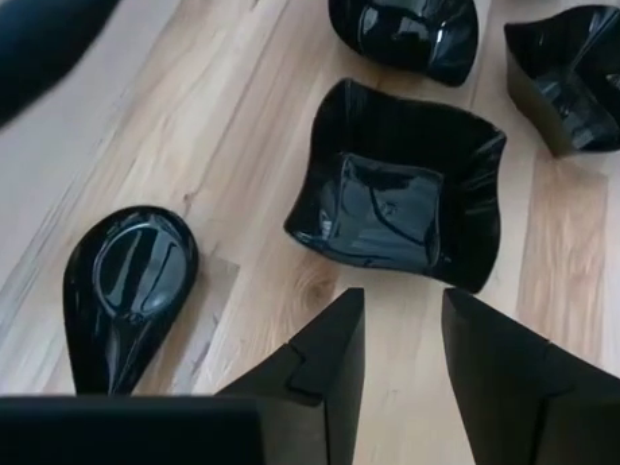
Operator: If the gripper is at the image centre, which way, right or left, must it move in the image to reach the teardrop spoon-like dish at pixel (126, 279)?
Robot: left
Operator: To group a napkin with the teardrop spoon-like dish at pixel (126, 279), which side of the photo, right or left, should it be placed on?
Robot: left
